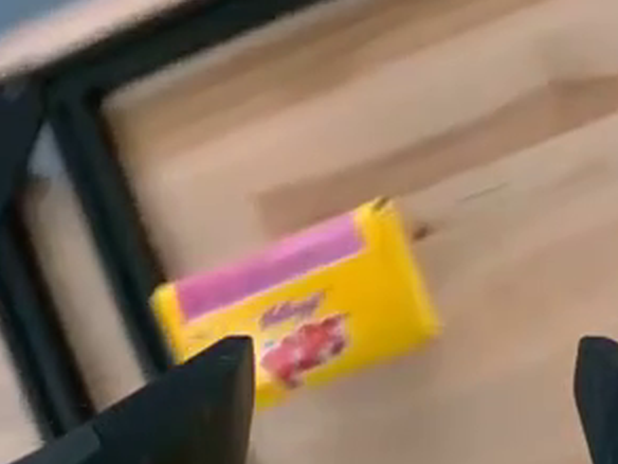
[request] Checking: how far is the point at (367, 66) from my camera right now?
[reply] 0.316 meters
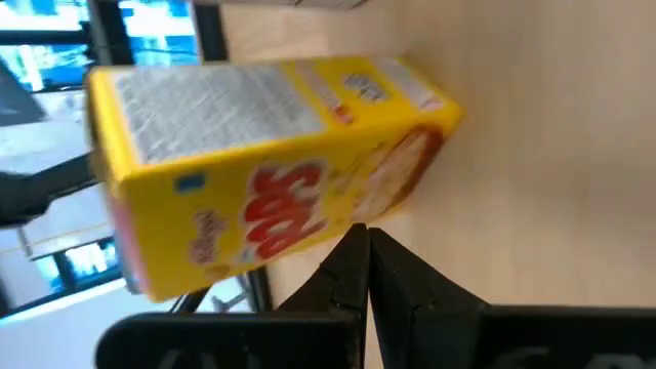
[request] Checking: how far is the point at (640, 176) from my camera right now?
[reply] 0.094 meters
